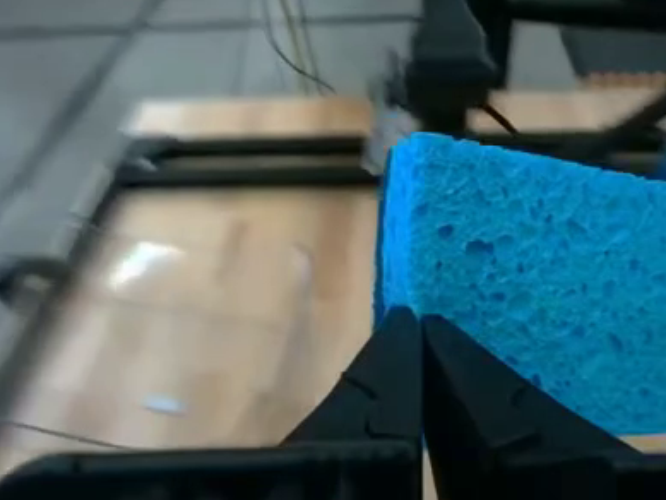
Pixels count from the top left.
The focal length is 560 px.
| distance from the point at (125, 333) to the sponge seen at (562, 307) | 45.8 cm. |
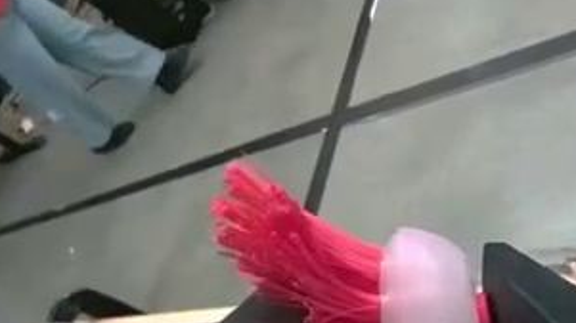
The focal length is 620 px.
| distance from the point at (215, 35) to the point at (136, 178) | 72.4 cm. |
